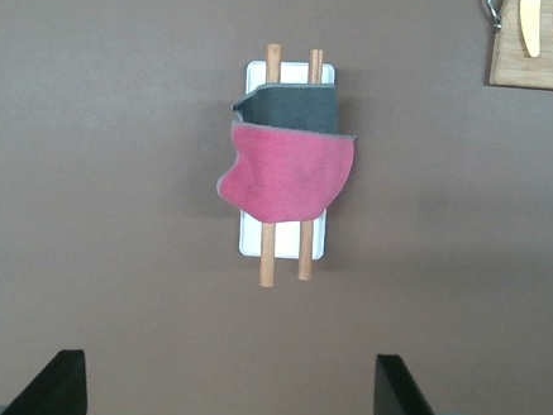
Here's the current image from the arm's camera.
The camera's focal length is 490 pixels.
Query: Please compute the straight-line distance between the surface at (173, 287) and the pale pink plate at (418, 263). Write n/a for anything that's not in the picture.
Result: n/a
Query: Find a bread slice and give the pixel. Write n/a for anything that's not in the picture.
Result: n/a
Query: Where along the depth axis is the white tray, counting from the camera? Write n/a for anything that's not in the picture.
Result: 59.2 centimeters
